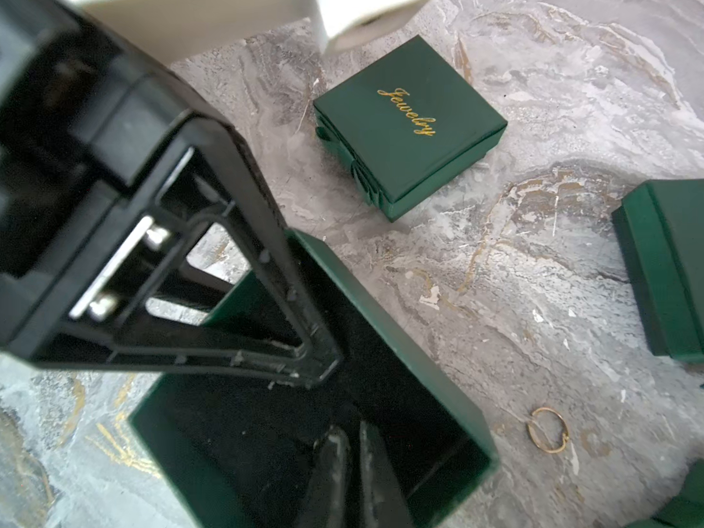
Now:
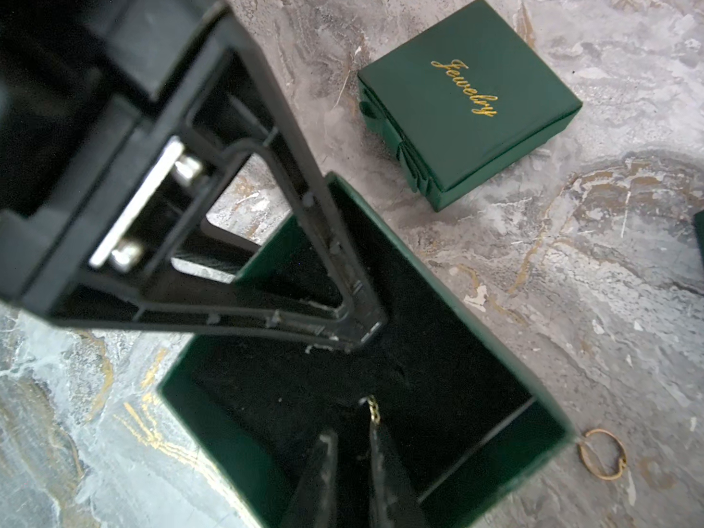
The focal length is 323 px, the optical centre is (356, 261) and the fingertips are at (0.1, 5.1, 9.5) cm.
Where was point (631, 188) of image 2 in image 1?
[558, 193]
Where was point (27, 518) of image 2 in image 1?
out of view
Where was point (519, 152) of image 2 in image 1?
[459, 166]
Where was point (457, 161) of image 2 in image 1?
[403, 176]
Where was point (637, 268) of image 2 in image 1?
[568, 262]
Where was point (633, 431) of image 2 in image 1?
[573, 407]
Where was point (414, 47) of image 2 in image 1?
[362, 79]
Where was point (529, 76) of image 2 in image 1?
[461, 101]
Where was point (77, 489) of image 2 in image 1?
[47, 515]
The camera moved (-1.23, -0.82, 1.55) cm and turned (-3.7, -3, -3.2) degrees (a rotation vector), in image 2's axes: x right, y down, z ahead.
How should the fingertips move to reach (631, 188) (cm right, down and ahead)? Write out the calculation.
Match in image 1: (558, 193)
Lens distortion: small
Without the rotation = (558, 193) rotated by (3.7, 3, 3.2) degrees = (590, 181)
Parallax in x = 590 - 631 = -41 px
Pixels from centre = 590 - 356 = 234 px
Depth = (focal length * move right - pixels from centre * move ahead) / parallax = (323 * (-1.23) - 234 * 1.55) / (-41) = (-397.29 - 362.7) / (-41) = -759.99 / (-41) = 18.5 cm
Right of the camera ≈ 15.8 cm
Down from the camera ≈ -3.9 cm
Offset = (right, down, depth) - fingertips = (15.8, -3.9, 18.5) - (0.1, 5.1, 9.5) = (15.7, -9.0, 9.0) cm
Is that point where the fingertips would close? no
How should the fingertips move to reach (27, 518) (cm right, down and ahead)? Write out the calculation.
Match in image 1: out of view, so can't triangulate
Depth ≈ 17.2 cm
Right of the camera ≈ -17.6 cm
Down from the camera ≈ 12.8 cm
Offset = (right, down, depth) - fingertips = (-17.6, 12.8, 17.2) - (0.1, 5.1, 9.5) = (-17.7, 7.7, 7.7) cm
Is that point where the fingertips would close? no
